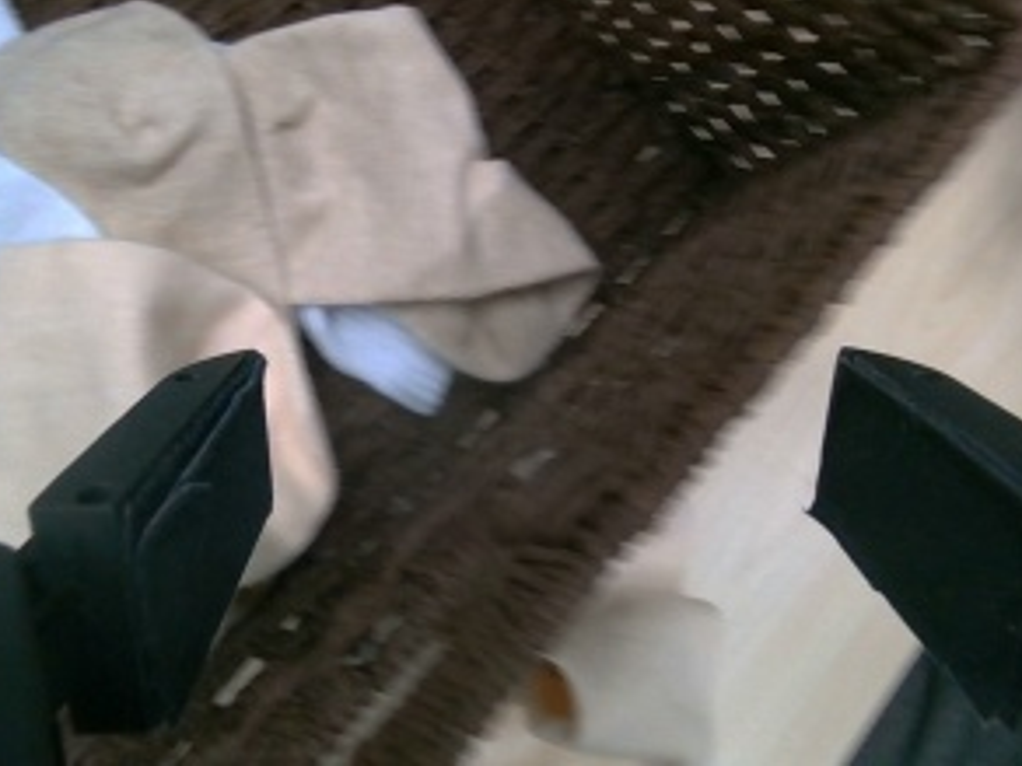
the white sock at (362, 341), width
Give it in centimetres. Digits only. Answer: 1.9
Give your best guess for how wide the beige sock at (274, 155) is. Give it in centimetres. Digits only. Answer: 7.7
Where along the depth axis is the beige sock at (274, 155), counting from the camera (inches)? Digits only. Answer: 8.1
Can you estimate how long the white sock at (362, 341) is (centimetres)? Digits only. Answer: 4.7
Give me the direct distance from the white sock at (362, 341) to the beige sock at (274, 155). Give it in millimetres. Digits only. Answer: 56
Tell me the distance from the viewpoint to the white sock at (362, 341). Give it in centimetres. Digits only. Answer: 21.8
